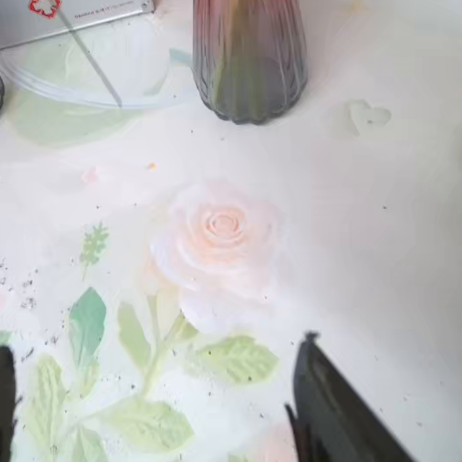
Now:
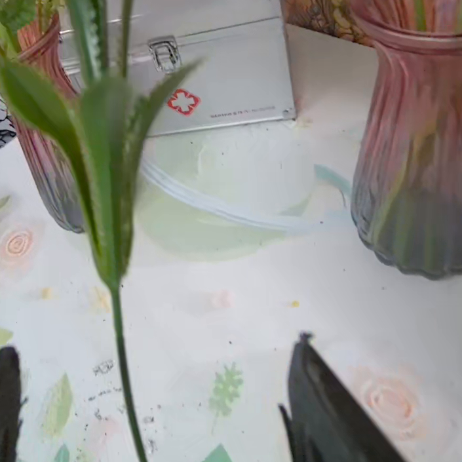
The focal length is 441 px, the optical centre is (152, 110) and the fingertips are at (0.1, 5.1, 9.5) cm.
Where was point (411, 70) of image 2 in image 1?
out of view
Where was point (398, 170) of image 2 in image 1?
[221, 28]
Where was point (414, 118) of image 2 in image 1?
out of view
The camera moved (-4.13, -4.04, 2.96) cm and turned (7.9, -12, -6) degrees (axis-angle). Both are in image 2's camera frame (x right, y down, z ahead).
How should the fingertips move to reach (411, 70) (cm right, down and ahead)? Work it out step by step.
Match in image 1: out of view, so can't triangulate
Estimated depth ≈ 24.7 cm
Right of the camera = (x - centre x) · depth / focal length = (411 - 152) · 24.7 / 441 = 14.5 cm
Down from the camera = (y - centre y) · depth / focal length = (70 - 110) · 24.7 / 441 = -2.2 cm
From the fingertips = (right, down, depth) - fingertips = (14.5, -2.2, 24.7) - (0.1, 5.1, 9.5) = (14.4, -7.3, 15.2) cm
Would the fingertips close on that exact spot? no
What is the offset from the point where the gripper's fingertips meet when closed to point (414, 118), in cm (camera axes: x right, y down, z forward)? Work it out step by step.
Match in image 1: out of view, so can't triangulate
Estimated depth ≈ 26.9 cm
Right of the camera = (x - centre x) · depth / focal length = (414 - 152) · 26.9 / 441 = 16.0 cm
Down from the camera = (y - centre y) · depth / focal length = (118 - 110) · 26.9 / 441 = 0.5 cm
From the fingertips = (right, down, depth) - fingertips = (16.0, 0.5, 26.9) - (0.1, 5.1, 9.5) = (15.9, -4.6, 17.4) cm
Would the fingertips close on that exact spot? no
